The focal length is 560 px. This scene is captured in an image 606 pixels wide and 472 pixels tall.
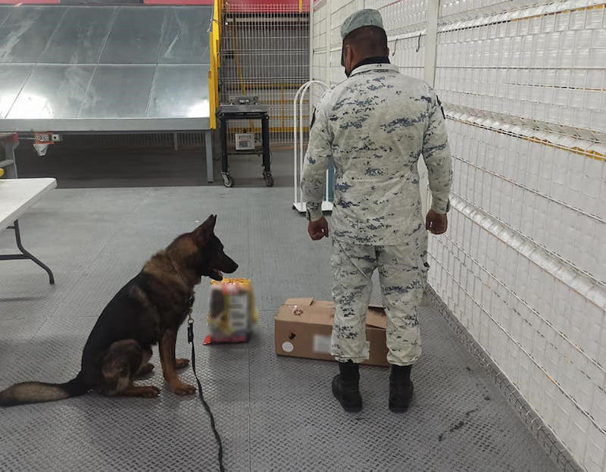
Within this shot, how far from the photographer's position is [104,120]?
650 centimetres

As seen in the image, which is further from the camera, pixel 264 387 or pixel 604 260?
pixel 264 387

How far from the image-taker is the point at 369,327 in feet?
8.45

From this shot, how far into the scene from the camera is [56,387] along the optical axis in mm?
2314

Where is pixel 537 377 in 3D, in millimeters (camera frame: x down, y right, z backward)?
(535, 885, -2121)

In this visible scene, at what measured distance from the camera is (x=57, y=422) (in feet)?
7.42

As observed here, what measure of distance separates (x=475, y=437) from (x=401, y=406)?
1.00 ft

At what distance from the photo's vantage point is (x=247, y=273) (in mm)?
3857

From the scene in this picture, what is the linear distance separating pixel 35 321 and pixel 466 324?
2342 millimetres

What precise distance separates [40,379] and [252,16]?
26.5 feet

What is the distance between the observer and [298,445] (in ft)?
6.97

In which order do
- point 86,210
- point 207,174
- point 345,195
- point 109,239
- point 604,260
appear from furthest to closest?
1. point 207,174
2. point 86,210
3. point 109,239
4. point 345,195
5. point 604,260

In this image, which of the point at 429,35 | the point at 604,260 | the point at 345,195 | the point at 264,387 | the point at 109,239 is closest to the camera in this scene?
the point at 604,260

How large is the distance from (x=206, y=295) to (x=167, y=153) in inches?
235

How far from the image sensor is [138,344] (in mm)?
2303

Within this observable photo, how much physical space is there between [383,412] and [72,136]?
875cm

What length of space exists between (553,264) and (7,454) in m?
2.09

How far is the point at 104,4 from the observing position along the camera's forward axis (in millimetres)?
8750

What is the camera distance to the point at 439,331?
301cm

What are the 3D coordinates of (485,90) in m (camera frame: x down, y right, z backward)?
(-0.65, 0.81, -2.49)

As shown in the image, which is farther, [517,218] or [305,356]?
[305,356]

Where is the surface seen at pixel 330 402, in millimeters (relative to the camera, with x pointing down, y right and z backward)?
(708, 118, -2389)

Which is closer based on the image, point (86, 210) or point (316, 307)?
point (316, 307)
